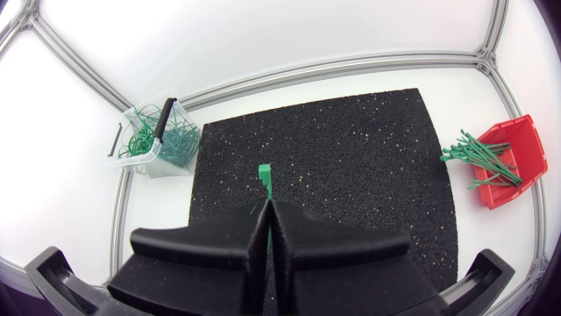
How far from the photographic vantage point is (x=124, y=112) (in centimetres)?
50.3

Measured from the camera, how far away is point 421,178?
12.18 inches

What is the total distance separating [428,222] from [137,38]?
0.819 metres

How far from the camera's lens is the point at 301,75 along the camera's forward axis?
50.8 centimetres

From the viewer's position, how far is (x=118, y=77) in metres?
0.523

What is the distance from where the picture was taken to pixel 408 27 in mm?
360

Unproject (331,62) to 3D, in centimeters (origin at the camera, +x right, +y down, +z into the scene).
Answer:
(15.9, -22.8, 48.3)

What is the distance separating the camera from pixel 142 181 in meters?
0.588

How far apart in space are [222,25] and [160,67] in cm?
25.1

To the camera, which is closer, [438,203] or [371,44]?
[438,203]

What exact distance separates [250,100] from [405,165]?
438 millimetres

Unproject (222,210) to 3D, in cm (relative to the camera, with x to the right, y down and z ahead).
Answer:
(-11.3, 14.0, 42.6)

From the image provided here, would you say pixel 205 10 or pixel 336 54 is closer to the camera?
pixel 205 10

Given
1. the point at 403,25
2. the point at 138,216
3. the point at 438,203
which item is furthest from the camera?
the point at 138,216

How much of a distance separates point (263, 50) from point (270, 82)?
0.301 ft

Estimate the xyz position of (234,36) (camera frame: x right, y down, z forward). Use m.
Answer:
(-0.096, -0.284, 0.444)

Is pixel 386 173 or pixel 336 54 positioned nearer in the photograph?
pixel 386 173

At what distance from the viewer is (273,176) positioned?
0.423 meters

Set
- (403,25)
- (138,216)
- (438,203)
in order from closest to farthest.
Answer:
(438,203)
(403,25)
(138,216)

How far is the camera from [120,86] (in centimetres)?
56.5

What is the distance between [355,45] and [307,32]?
13.7 centimetres

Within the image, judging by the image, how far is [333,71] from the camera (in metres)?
0.492

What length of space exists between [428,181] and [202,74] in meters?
0.652
